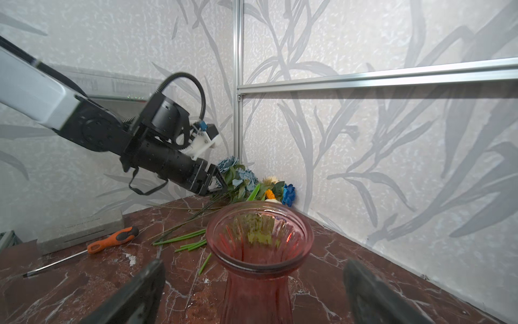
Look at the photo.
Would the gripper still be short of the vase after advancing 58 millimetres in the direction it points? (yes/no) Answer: Yes
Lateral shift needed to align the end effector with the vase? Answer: Right: 28 millimetres
